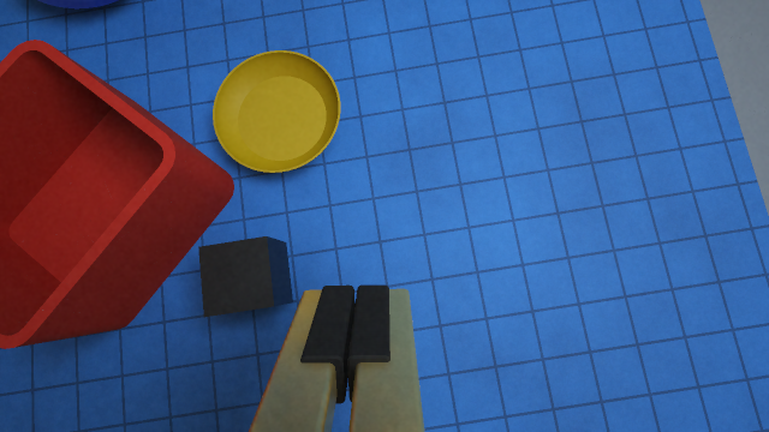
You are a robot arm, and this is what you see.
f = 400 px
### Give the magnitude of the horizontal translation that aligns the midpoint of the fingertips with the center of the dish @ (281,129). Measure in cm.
9.5

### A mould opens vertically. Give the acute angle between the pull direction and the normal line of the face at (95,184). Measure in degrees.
0

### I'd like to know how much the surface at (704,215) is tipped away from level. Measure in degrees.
0

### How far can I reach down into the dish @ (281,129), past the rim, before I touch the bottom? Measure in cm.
0.9

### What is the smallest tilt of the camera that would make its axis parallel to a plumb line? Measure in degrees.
9

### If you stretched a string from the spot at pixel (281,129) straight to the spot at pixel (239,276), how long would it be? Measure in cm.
7.5

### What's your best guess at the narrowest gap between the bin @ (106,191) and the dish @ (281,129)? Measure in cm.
0.7

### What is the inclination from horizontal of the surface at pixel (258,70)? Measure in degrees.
48

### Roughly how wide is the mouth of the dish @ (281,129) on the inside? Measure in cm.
5.8

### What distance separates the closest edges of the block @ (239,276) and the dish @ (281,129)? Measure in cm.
3.1

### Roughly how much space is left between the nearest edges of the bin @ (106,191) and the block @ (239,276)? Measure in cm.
1.5

